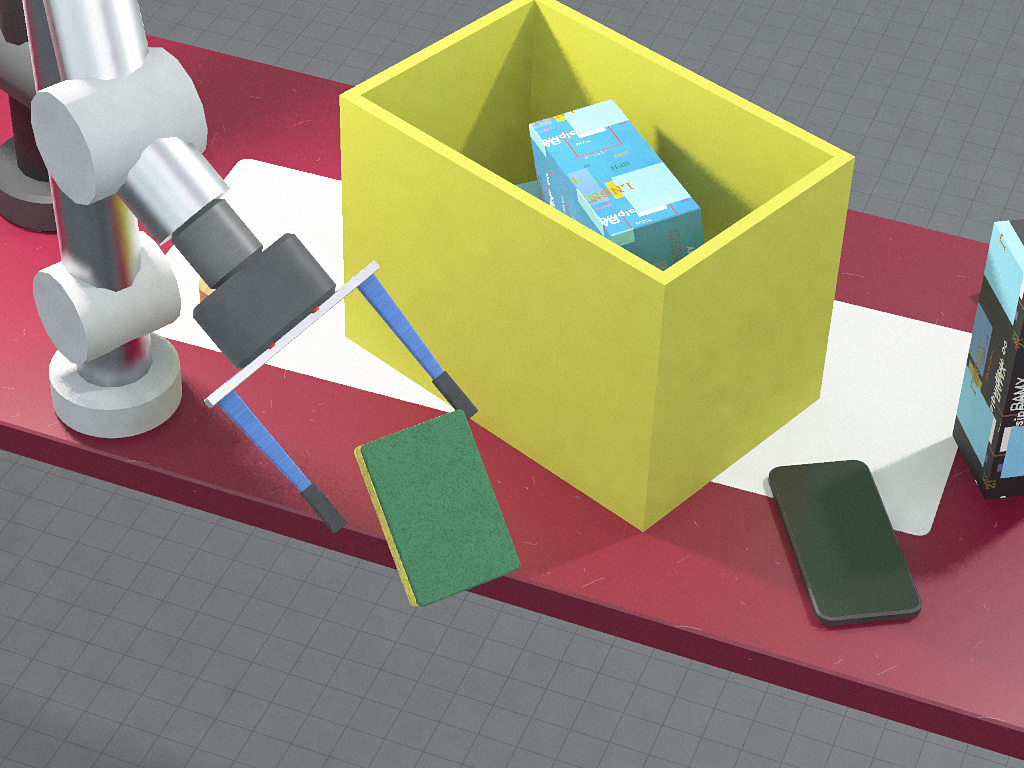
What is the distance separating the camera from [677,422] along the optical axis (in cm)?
165.1

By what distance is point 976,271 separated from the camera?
192.6 cm

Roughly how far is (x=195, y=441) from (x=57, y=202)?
8.26 inches

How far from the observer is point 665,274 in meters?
1.556

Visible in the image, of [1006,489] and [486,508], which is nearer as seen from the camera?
[486,508]

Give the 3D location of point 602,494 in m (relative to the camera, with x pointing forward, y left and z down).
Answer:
(1.705, -0.064, 0.078)

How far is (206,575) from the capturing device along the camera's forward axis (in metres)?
2.747

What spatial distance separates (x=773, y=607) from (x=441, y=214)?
0.353 meters

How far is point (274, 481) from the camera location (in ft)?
5.646

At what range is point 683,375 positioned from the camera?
1.625 m

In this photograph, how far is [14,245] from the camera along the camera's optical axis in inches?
75.49

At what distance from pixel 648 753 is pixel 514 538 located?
93.8 centimetres

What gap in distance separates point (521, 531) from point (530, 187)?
29.3 centimetres

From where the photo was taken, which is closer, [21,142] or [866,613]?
[866,613]

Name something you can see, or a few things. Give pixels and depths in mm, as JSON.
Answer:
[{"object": "sponge", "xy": [437, 508], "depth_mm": 1454}]

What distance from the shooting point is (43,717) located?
258.2 centimetres

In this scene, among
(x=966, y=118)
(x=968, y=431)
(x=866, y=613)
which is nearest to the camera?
(x=866, y=613)

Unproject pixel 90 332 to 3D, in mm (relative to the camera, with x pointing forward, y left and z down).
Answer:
(1678, 291, -36)
